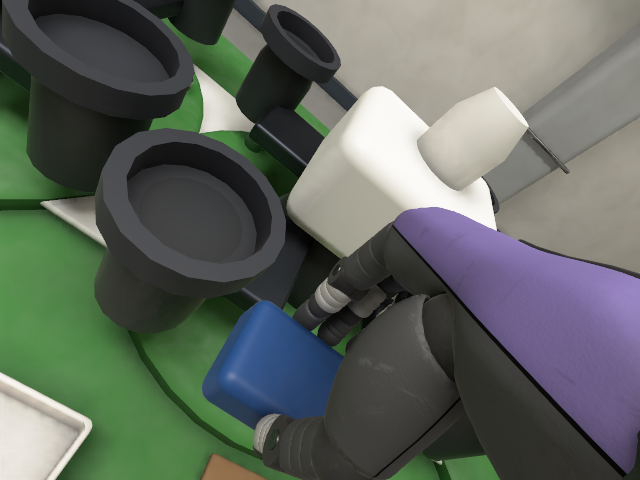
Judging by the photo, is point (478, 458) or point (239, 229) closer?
point (239, 229)

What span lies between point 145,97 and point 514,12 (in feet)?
10.495

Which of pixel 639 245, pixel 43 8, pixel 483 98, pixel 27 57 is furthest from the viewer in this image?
pixel 639 245

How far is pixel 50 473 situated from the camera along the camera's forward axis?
31.8 centimetres

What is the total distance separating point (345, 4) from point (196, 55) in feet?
8.318

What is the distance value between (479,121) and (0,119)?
1.944 ft

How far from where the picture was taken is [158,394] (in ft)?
1.398

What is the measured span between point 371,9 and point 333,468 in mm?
3358

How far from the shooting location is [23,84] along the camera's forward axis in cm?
39.0

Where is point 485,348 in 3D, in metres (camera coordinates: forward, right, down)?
(0.062, 0.030, 0.019)

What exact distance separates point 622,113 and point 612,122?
0.240 ft

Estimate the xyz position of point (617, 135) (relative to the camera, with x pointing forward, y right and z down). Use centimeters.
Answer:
(290.7, 249.1, -87.5)

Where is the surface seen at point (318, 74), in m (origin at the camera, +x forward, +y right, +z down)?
(0.585, -0.003, -0.279)

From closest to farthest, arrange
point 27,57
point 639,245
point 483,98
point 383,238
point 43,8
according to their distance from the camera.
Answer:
1. point 383,238
2. point 27,57
3. point 43,8
4. point 483,98
5. point 639,245

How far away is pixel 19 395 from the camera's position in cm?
33.0

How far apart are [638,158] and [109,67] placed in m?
3.978

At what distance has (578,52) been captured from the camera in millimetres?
2633

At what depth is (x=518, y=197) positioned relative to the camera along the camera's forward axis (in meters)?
3.469

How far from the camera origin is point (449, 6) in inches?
104.94

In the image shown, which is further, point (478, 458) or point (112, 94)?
point (478, 458)

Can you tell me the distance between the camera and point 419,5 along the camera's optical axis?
2.711 metres

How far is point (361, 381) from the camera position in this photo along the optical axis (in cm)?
8.3

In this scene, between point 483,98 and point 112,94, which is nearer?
point 112,94
